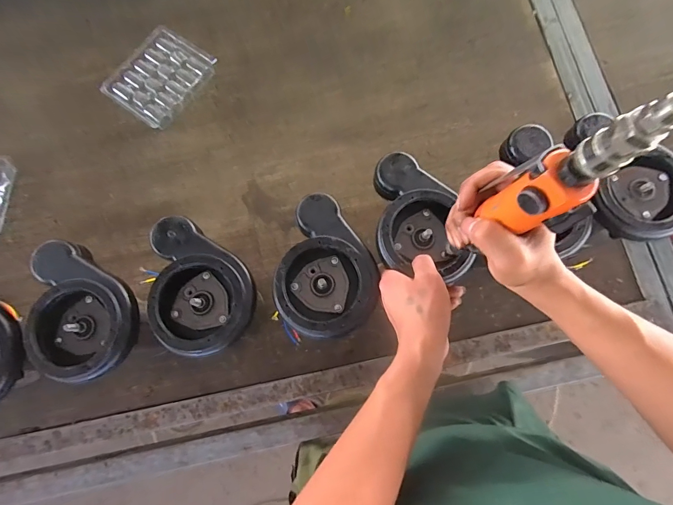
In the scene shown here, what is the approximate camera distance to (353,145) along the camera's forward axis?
0.654 m

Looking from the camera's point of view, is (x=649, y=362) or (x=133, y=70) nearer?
(x=649, y=362)

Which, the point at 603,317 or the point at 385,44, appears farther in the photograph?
the point at 385,44

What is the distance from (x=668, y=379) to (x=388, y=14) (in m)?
0.748

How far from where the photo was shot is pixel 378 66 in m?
0.690

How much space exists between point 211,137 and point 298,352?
42.7 centimetres

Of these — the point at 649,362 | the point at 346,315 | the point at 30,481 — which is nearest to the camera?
the point at 649,362

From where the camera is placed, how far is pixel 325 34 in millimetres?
713

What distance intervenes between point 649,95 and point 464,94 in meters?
0.344

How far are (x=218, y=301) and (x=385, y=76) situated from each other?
530 mm

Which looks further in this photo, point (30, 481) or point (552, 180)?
point (30, 481)

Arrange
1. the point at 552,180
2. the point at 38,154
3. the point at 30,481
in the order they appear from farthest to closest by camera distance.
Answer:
1. the point at 38,154
2. the point at 30,481
3. the point at 552,180

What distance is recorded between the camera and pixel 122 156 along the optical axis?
0.664 m

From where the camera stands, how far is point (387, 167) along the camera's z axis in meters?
0.439

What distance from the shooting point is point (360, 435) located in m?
0.287

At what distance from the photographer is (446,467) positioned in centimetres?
30.4

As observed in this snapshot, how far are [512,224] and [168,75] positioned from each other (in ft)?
2.277

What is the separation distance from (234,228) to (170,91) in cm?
30.1

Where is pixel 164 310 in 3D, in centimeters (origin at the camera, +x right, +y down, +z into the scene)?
(-20.0, 6.7, 41.1)

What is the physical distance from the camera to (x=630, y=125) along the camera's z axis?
0.553 feet

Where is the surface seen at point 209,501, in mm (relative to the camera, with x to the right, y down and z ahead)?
(-470, 922, 1309)

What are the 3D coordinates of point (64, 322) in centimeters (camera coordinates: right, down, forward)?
(-32.6, 8.3, 42.4)

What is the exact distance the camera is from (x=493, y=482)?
27.3 centimetres
